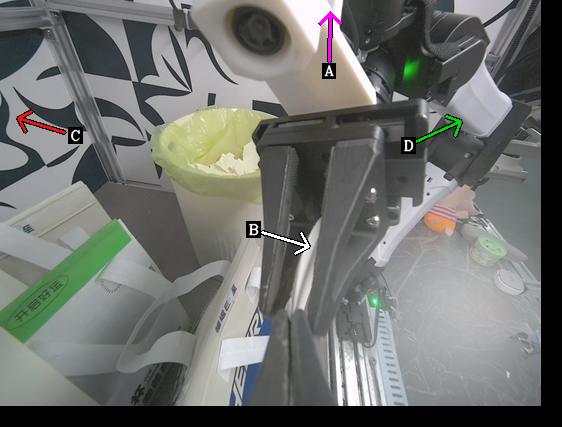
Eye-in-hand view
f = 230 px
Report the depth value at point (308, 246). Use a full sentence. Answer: The distance from the camera to point (308, 246) comes out to 10.4cm.
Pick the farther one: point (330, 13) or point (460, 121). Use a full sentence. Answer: Between point (330, 13) and point (460, 121), the object deeper in the scene is point (460, 121).
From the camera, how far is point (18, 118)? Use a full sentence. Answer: The distance from the camera to point (18, 118) comes out to 54.7cm.
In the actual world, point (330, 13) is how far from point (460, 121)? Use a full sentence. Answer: The 3D distance between point (330, 13) and point (460, 121) comes to 29.3cm.
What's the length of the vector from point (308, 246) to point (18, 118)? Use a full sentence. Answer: The segment joining point (308, 246) and point (18, 118) has a length of 75.8cm.
